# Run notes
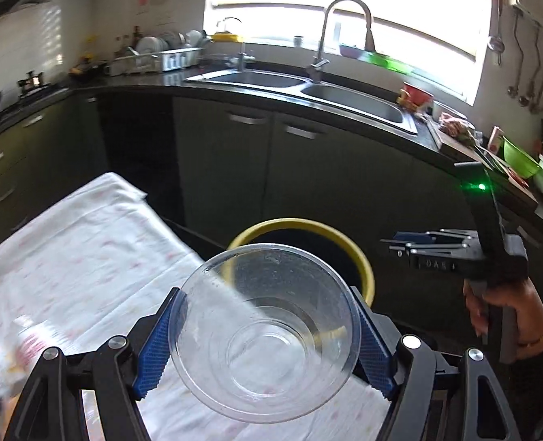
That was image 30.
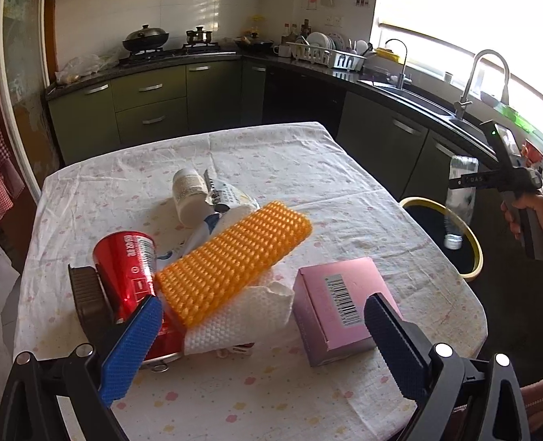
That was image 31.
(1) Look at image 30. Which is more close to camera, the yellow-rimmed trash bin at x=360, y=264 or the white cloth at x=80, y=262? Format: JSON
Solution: {"result": "white cloth"}
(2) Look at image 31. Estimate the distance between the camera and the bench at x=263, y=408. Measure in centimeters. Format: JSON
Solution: {"result_cm": 16.2}
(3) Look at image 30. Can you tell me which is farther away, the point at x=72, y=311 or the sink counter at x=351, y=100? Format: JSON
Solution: {"result": "sink counter at x=351, y=100"}
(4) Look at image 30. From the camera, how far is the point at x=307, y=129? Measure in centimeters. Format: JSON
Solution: {"result_cm": 64.7}
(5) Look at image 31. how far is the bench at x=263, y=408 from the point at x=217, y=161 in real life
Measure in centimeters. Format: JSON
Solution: {"result_cm": 38.0}
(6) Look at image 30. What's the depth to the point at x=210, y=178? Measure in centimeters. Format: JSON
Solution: {"result_cm": 92.6}
